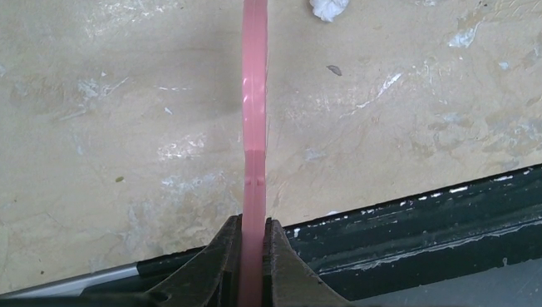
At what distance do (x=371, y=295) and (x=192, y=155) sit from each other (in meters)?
0.249

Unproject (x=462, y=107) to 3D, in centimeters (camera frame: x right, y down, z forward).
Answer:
(17.5, -4.2, 32.5)

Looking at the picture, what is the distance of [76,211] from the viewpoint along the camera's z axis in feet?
1.124

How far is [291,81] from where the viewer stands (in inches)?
12.13

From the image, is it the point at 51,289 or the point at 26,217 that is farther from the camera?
the point at 51,289

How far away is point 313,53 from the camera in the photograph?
0.985 ft

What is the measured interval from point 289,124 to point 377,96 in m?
0.082

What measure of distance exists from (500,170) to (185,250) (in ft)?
1.075

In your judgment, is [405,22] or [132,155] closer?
[405,22]

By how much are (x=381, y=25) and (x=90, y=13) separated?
0.759 ft

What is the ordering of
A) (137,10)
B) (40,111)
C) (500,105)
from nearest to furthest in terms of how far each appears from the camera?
(137,10), (40,111), (500,105)

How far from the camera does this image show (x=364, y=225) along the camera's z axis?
36.2 cm

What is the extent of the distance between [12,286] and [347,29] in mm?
421

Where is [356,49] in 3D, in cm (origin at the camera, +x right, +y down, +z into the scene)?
(7.1, -8.7, 30.1)

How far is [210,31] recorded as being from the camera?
289mm

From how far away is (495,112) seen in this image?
0.328 meters

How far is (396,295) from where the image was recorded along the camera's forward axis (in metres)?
0.393

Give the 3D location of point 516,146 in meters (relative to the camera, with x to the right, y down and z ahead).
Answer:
(0.239, -0.007, 0.342)

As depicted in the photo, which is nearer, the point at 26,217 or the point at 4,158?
the point at 4,158

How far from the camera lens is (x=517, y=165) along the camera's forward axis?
351 millimetres

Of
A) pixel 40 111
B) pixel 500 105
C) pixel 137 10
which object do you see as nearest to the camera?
pixel 137 10

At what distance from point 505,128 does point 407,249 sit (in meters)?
0.153

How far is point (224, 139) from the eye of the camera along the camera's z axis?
0.324 m
